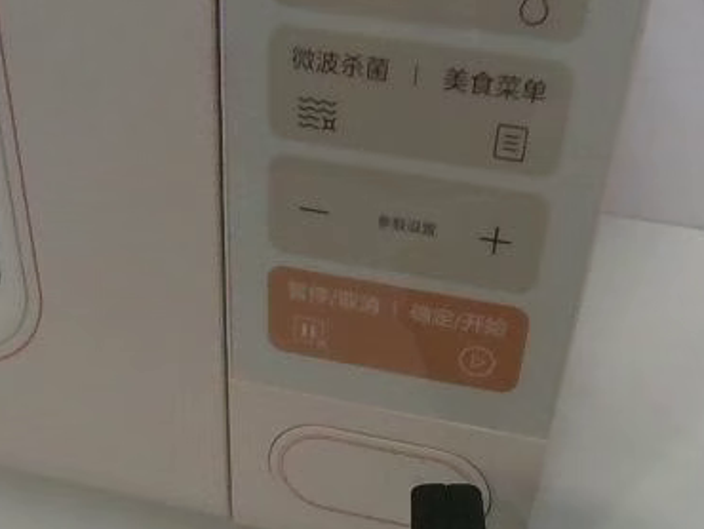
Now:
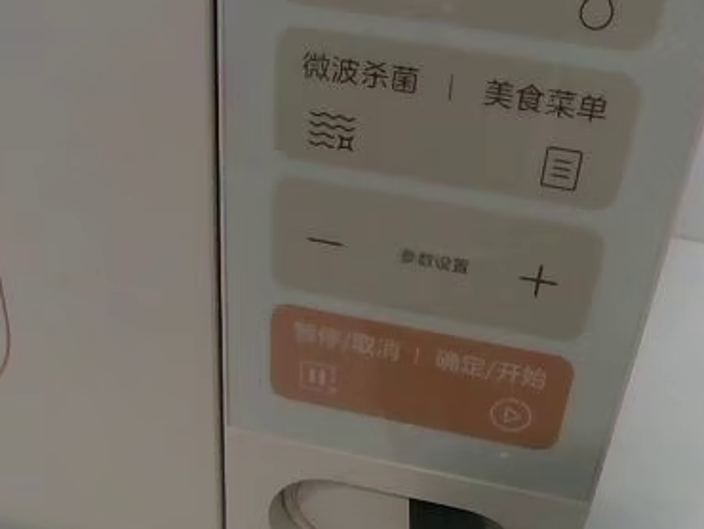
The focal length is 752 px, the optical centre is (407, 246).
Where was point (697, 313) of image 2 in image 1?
[678, 291]
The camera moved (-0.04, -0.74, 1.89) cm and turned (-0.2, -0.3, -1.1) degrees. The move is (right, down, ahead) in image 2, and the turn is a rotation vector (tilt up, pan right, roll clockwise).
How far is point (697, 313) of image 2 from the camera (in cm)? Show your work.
Match in image 1: (678, 291)
Lens distortion: small
Without the rotation = (678, 291) rotated by (0.2, 0.3, 1.1) degrees = (682, 294)
Parallax in y = 294 − 313 = -19 px
Pixels from centre = 294 − 246 = 48 px
Depth = (focal length × move down − pixels from centre × move ahead) ÷ parallax = (752 × (-0.74) − 48 × 1.89) ÷ (-19) = (-556.48 − 90.72) ÷ (-19) = -647.2 ÷ (-19) = 34.1 cm
